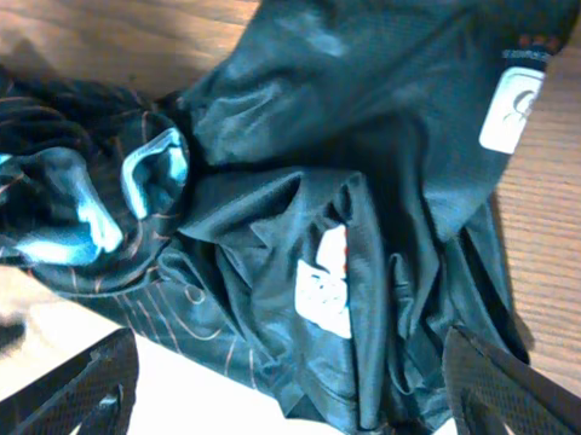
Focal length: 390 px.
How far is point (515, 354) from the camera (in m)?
0.209
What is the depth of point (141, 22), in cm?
26.0
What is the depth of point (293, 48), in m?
0.214
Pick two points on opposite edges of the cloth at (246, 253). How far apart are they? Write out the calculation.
Actual size ≈ 22.4 cm
Opposite edges: (246, 30), (246, 384)
Size in pixels = 384 - 30 = 354 px
